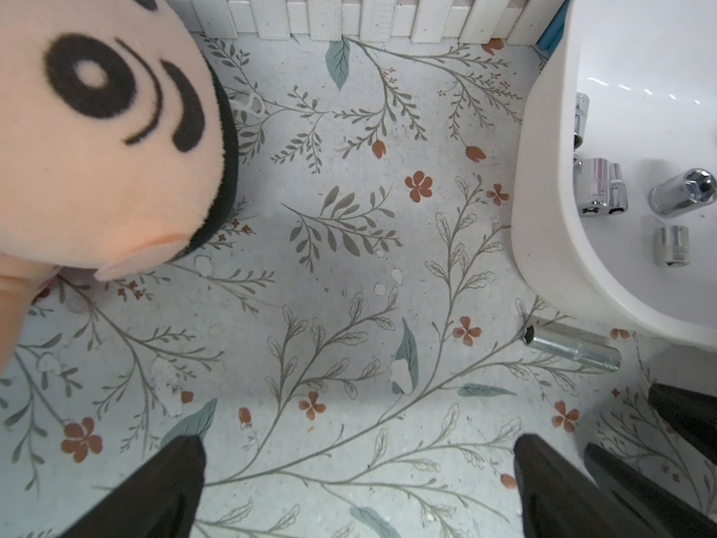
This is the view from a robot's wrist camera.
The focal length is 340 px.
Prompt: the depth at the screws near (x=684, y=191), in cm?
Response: Around 18 centimetres.

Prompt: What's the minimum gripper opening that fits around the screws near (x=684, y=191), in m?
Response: Around 0.02 metres.

